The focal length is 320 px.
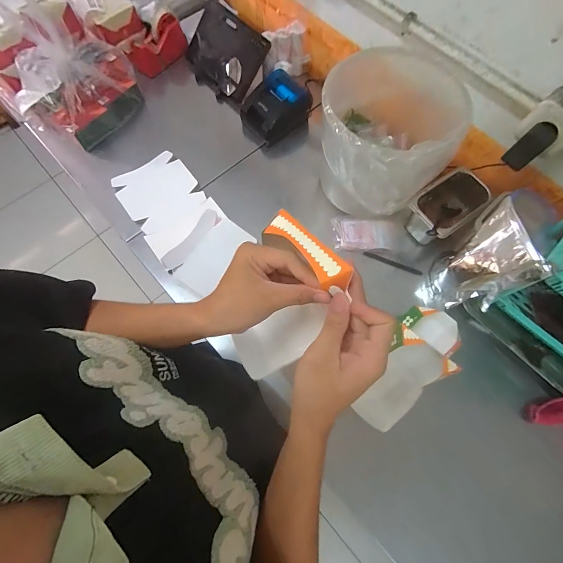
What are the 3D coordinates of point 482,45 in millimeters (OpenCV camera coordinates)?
(360, -423, 565)

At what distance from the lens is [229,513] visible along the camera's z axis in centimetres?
27.7

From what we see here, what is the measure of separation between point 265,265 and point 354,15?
0.707m

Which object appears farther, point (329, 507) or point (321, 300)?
point (329, 507)

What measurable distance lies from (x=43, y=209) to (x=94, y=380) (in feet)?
7.473

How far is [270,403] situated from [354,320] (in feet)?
1.152

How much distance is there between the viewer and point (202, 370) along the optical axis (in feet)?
2.062

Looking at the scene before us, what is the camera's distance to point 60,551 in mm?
167

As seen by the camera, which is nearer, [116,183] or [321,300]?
[321,300]

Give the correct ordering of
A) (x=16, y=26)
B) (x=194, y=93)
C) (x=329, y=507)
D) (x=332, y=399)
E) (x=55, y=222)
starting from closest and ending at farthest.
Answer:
(x=332, y=399), (x=16, y=26), (x=194, y=93), (x=329, y=507), (x=55, y=222)

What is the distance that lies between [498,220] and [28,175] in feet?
7.478

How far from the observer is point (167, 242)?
0.695 metres

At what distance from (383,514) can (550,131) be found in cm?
108.0

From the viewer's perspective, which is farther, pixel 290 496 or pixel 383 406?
pixel 383 406

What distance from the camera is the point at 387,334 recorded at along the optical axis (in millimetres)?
282

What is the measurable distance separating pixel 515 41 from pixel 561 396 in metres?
0.638

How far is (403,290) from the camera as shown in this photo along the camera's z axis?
85.4 centimetres

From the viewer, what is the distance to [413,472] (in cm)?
100.6

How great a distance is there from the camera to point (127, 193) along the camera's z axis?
29.91 inches

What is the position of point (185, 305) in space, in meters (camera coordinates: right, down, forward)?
(-0.104, 0.026, 0.343)

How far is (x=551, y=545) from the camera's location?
2.177ft

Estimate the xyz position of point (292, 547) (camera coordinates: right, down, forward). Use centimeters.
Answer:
(1.0, 24.6, 29.2)

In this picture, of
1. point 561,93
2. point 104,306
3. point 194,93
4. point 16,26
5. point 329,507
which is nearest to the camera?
point 104,306
